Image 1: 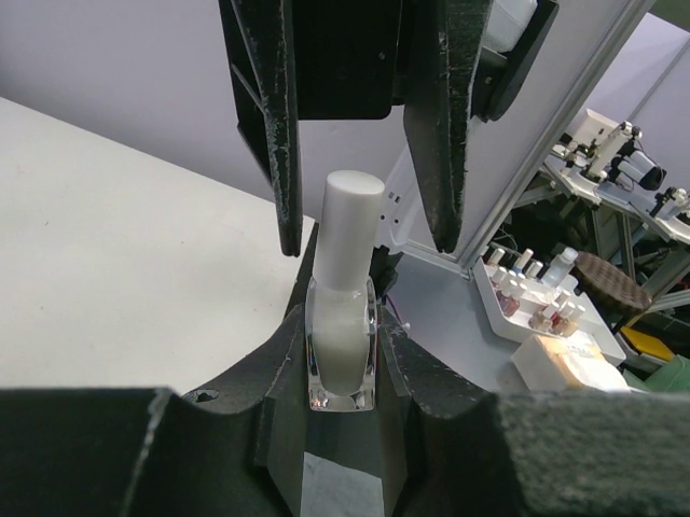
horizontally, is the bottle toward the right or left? right
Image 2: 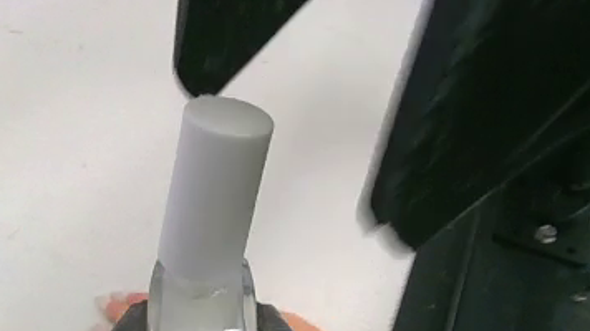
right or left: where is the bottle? left
